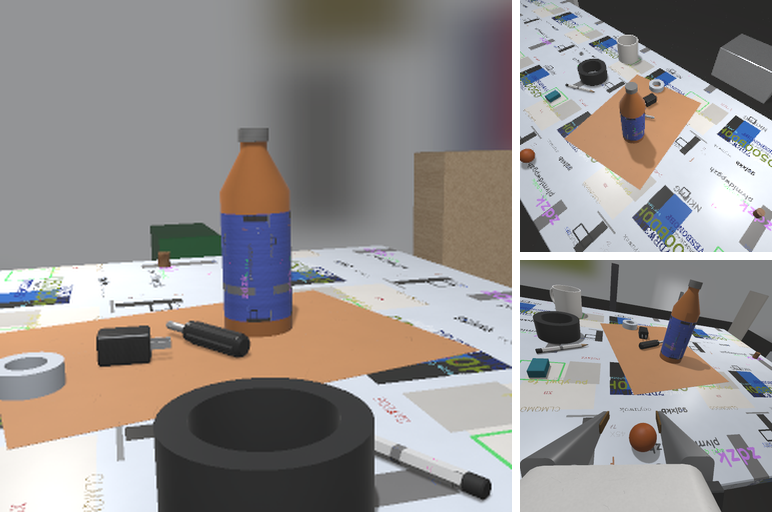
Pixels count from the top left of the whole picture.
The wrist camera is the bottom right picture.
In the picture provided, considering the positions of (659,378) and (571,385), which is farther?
(659,378)

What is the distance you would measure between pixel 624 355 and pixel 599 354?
0.218 feet

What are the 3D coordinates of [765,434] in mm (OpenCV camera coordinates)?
(235, 95, 299)

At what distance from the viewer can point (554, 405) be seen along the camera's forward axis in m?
0.253

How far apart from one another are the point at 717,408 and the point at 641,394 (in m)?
0.166

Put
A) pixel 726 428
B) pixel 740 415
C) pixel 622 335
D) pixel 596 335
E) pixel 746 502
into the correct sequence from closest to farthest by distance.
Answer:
1. pixel 726 428
2. pixel 740 415
3. pixel 596 335
4. pixel 622 335
5. pixel 746 502

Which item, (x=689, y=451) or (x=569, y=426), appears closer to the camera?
(x=689, y=451)

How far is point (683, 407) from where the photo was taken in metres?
0.310

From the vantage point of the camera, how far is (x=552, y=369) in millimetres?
320

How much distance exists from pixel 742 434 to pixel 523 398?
0.392m

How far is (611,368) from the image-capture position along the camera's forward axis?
1.196 feet

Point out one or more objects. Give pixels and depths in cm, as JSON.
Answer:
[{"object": "ball", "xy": [642, 437], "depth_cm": 19.9}, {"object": "pencil", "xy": [559, 348], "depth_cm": 37.1}, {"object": "charger", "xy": [643, 333], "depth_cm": 51.7}, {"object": "block", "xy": [538, 368], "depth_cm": 28.9}, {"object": "bottle", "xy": [681, 324], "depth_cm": 37.1}, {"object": "screwdriver", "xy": [649, 344], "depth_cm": 47.3}]

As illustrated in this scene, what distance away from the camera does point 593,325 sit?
541mm

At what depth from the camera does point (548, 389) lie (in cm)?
27.6

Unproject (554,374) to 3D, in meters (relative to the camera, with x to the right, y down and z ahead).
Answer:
(-0.185, -0.024, 0.310)

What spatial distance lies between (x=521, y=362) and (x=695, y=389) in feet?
1.273

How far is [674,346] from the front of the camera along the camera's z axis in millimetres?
408

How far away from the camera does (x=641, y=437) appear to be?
0.199 m
